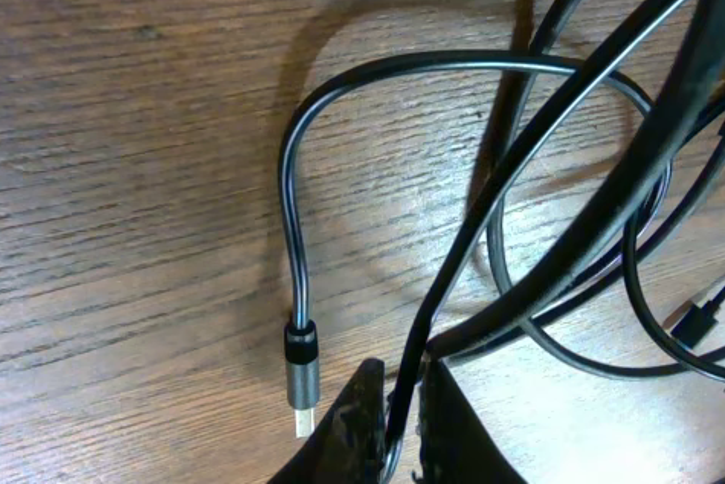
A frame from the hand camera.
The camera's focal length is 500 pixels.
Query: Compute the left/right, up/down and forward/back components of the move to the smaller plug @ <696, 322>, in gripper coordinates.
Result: Right 4.6 inches, then down 2.3 inches, then forward 3.6 inches
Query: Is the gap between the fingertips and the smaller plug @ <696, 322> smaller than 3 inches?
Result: No
